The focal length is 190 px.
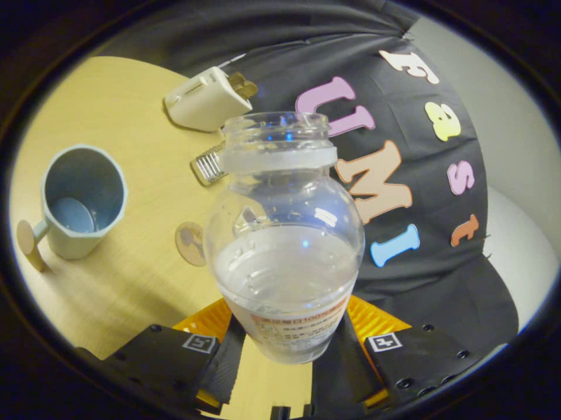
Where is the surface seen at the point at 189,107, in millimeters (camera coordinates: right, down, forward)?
(-203, -256, 324)

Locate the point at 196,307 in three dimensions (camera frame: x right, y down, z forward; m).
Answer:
(-0.117, 0.149, 0.210)

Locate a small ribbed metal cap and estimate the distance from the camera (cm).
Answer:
(207, 164), 38.1 cm

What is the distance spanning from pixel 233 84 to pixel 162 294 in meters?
0.51

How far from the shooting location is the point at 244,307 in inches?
2.66

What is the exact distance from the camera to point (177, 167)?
0.34 m

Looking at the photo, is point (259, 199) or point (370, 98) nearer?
point (259, 199)

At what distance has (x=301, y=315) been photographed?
0.06 metres

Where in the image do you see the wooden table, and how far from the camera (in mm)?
(138,280), 152 mm

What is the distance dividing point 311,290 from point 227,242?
37 mm

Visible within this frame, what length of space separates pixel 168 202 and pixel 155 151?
12.4cm

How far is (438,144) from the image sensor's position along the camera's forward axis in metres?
0.66

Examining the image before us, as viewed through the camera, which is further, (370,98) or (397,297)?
(397,297)

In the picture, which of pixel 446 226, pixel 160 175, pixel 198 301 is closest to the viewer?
pixel 198 301

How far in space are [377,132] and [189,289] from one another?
0.88 metres

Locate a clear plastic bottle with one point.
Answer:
[286, 233]

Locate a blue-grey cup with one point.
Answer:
(83, 201)

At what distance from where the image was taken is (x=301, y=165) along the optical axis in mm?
62

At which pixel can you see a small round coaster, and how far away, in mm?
[189,244], 274 mm

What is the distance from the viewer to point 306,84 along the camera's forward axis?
66.5 cm

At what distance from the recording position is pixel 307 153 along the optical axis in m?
0.06

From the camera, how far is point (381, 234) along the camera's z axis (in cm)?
81.5
